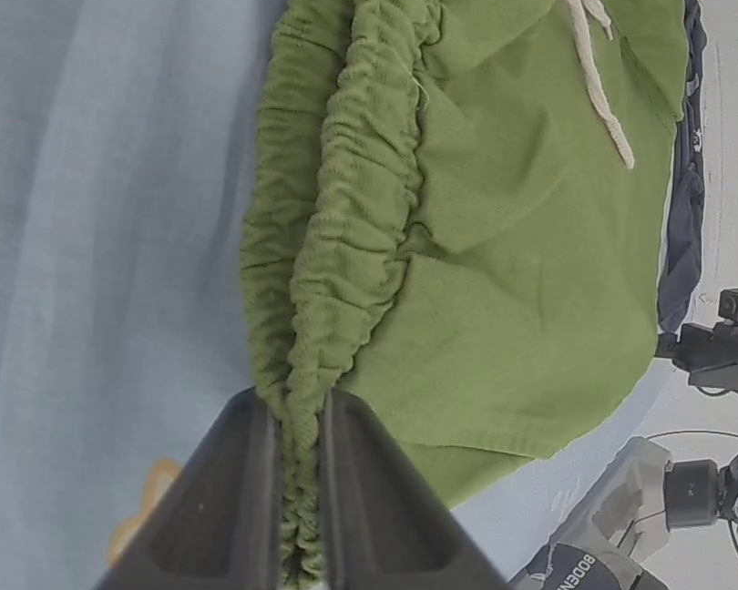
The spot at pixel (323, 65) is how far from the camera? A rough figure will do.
0.09 m

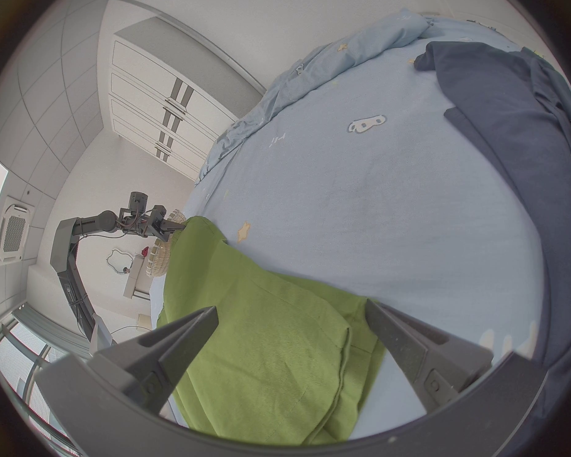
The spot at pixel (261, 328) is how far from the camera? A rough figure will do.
0.12 m

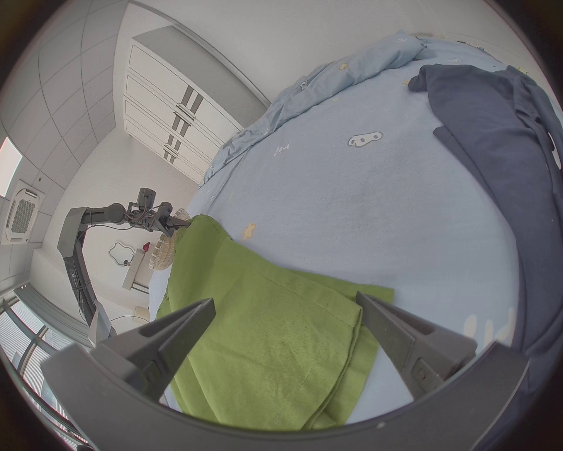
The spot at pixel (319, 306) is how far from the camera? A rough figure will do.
0.10 m

